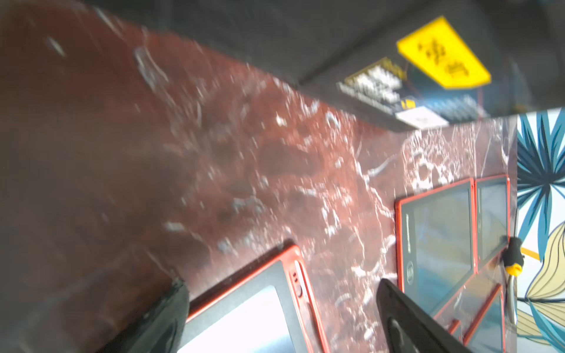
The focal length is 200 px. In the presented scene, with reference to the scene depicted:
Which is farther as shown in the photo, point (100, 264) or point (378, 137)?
point (378, 137)

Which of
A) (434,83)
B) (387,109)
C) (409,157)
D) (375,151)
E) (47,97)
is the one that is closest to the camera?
(47,97)

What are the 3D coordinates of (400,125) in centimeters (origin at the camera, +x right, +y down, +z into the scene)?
(9.7, -3.8, 16.1)

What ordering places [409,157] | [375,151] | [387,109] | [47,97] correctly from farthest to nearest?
[409,157] > [375,151] > [387,109] > [47,97]

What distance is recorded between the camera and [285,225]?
0.423 ft

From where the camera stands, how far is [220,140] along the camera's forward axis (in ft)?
0.35

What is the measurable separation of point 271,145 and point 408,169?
0.556ft

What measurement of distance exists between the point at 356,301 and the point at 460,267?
9.01 inches

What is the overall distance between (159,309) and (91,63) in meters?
0.10

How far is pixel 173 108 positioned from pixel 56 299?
8.3 centimetres

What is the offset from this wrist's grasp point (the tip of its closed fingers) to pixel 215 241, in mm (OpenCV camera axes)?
(-35, -18, 10)

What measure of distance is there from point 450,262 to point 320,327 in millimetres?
230

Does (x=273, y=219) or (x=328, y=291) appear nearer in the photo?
(x=273, y=219)

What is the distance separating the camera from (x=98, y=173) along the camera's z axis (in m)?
0.08

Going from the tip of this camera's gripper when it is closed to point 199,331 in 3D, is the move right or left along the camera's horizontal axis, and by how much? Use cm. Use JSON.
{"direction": "left", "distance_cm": 4.1}

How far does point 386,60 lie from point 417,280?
8.84 inches

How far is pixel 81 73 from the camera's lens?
3.07 inches

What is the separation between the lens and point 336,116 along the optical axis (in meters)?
0.15

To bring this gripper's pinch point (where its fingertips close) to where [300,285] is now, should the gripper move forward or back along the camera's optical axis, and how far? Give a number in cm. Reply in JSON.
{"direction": "forward", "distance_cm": 3.9}

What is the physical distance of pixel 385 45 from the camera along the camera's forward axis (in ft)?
0.25

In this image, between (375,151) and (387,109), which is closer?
(387,109)

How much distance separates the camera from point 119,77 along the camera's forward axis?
8.4 cm

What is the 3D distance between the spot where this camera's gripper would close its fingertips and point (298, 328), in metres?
0.06

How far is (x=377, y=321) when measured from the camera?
0.594 ft

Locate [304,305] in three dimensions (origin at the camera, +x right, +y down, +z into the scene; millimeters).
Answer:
(16, 84, 136)

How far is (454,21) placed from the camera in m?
0.06

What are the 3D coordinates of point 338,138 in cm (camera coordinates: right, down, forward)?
(4.5, -2.7, 15.6)
